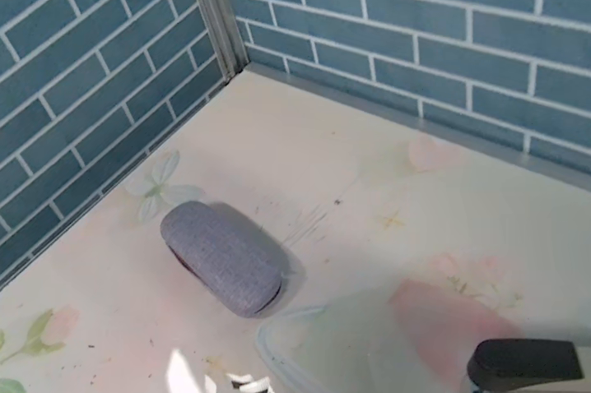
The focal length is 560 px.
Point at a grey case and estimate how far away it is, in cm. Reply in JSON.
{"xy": [211, 244], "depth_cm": 55.5}
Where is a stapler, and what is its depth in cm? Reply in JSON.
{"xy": [530, 378], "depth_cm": 36.9}
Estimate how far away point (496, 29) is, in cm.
52.0
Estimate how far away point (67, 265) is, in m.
0.653
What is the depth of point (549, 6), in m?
0.474
